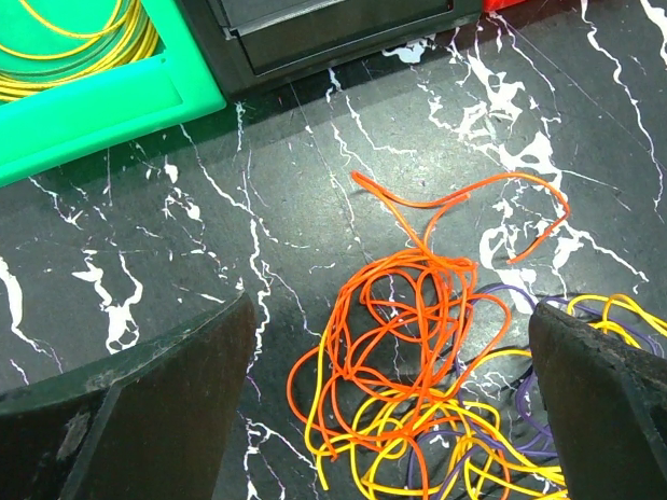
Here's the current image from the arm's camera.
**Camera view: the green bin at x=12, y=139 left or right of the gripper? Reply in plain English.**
From the hand's current position, the green bin is to the left.

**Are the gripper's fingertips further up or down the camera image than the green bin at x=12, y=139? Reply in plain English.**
The gripper's fingertips are further down in the camera image.

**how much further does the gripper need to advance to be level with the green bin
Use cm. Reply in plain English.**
The gripper's remaining advance to be level with the green bin is 7.0 cm.

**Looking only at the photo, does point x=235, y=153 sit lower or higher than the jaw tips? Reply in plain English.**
In the photo, point x=235, y=153 appears higher than the jaw tips.

